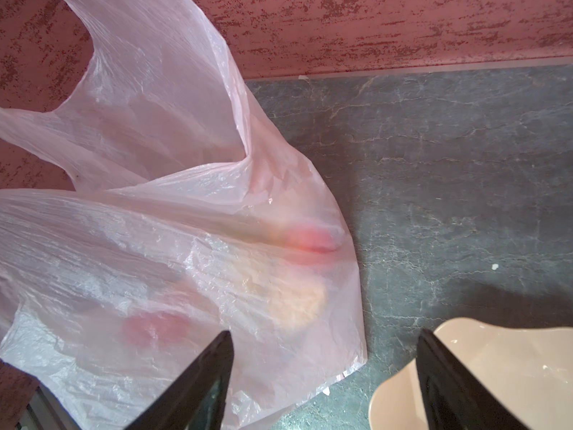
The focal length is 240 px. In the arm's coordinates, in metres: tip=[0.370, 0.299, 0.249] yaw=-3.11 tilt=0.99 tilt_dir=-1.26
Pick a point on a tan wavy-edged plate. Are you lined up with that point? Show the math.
Tan wavy-edged plate: pixel (559, 375)
Going straight down, the gripper lands at: (395, 341)
Error right in the picture ≈ 0.135 m
Error up in the picture ≈ -0.024 m
Picture right, in the arm's axes = (cos(yaw), sin(yaw)) = (cos(-3.11), sin(-3.11)) = (-1.000, -0.032)
Picture up, in the arm's axes = (-sin(yaw), cos(yaw)) = (0.032, -1.000)
Move = error right × picture right + error up × picture up = 0.135 × (-1.000, -0.032) + (-0.024) × (0.032, -1.000) = (-0.136, 0.020) m
Target = tip + move = (0.370, 0.299) + (-0.136, 0.020) = (0.234, 0.319) m
Distance to move = √((-0.136)² + 0.020²) = 0.137 m
Lined up (within 0.02 m)? 0.137 ≥ 0.02, so no
